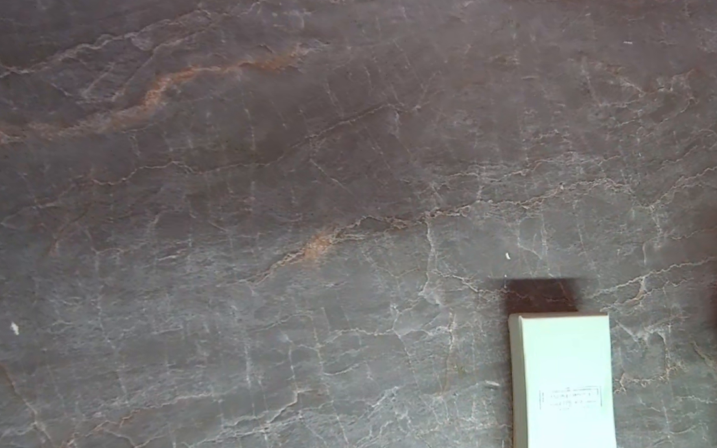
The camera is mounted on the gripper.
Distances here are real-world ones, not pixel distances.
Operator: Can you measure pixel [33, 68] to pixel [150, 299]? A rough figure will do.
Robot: It comes to 12 centimeters.
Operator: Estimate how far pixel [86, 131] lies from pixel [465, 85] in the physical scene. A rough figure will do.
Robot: 20 centimeters or so.
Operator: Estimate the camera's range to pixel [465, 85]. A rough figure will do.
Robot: Maybe 26 centimeters.
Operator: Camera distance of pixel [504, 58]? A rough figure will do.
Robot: 26 centimeters from the camera.
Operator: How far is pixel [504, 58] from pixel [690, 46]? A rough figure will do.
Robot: The distance is about 14 centimeters.
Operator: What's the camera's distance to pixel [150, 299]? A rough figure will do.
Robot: 24 centimeters, roughly.
